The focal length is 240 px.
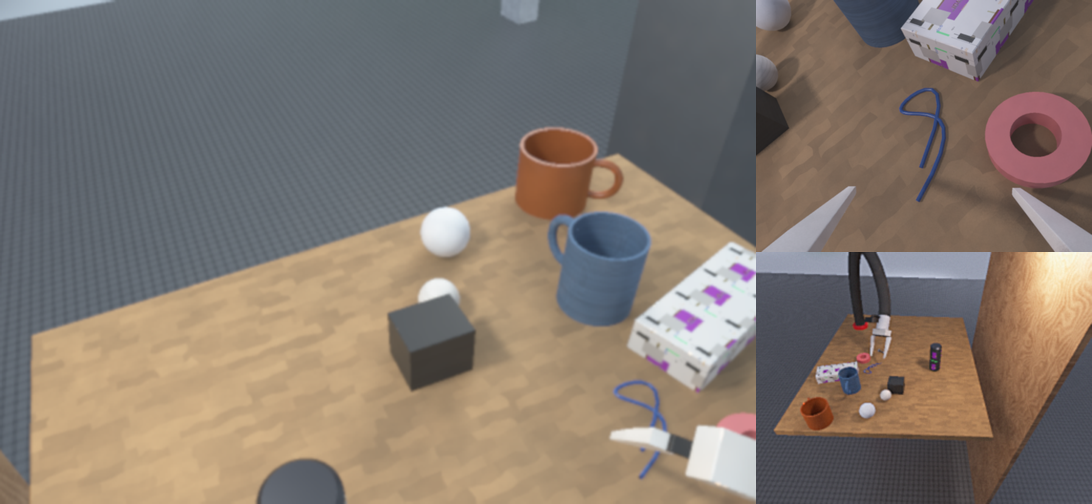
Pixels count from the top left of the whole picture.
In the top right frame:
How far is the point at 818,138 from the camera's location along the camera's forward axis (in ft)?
0.807

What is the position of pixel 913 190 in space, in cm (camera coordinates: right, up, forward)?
(-0.8, -5.1, 19.4)

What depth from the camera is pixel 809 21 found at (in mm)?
333

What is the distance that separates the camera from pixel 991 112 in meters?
0.200

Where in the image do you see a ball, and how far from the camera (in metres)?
(765,73), 0.274 metres

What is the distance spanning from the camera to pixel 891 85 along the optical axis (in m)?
0.243

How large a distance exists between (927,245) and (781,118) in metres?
0.203

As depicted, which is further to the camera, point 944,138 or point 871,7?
point 871,7

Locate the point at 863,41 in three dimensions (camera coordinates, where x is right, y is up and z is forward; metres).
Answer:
(-0.070, 0.098, 0.282)

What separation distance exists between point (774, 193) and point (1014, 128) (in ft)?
0.745

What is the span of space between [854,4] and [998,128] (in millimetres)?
166

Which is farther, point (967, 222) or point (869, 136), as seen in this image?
point (869, 136)

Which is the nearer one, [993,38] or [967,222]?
[967,222]

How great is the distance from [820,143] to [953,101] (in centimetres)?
13.7

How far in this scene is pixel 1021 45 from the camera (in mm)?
216

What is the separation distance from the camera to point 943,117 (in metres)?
0.211

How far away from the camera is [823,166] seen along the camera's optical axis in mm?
230

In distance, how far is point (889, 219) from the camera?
19.1 centimetres
